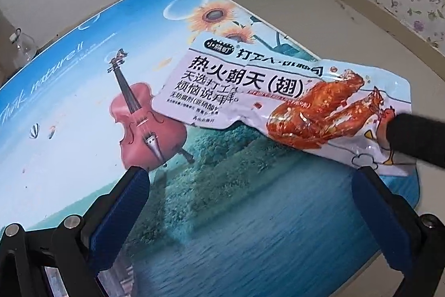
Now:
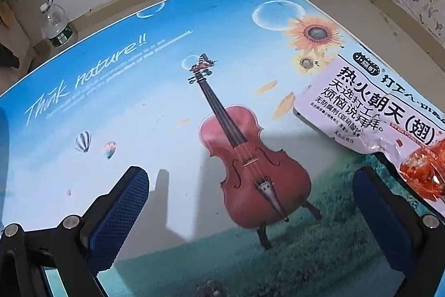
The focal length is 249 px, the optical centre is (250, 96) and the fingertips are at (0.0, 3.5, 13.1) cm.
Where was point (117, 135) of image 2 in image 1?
[57, 121]
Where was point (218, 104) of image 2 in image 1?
[125, 84]
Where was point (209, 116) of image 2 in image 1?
[118, 94]
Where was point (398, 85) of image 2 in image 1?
[256, 54]
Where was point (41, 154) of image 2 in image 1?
[6, 148]
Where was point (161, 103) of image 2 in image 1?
[88, 91]
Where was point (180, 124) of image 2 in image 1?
[99, 103]
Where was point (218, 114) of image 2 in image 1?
[124, 91]
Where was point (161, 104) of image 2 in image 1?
[88, 91]
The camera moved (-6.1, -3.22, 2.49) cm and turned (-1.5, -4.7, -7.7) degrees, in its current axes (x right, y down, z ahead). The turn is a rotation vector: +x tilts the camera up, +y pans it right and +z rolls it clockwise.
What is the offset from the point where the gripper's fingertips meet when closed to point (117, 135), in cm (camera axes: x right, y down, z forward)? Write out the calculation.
Match in image 1: (57, 121)
Lens distortion: too large to triangulate
Estimated depth ≈ 15.5 cm
Right of the camera ≈ -9.3 cm
Down from the camera ≈ 2.8 cm
Offset = (right, down, depth) − fingertips = (-9.3, 2.8, 15.5) − (0.0, 3.5, 13.1) = (-9.3, -0.7, 2.4) cm
Between the fingers? no
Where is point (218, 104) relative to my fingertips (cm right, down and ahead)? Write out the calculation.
Match in image 1: (125, 84)
Lens distortion: too large to triangulate
Estimated depth ≈ 16.3 cm
Right of the camera = (x − centre x) × depth / focal length = (218 − 250) × 16.3 / 249 = -2.1 cm
Down from the camera = (y − centre y) × depth / focal length = (104 − 96) × 16.3 / 249 = 0.5 cm
Offset = (right, down, depth) − fingertips = (-2.1, 0.5, 16.3) − (0.0, 3.5, 13.1) = (-2.1, -3.0, 3.2) cm
Between the fingers? no
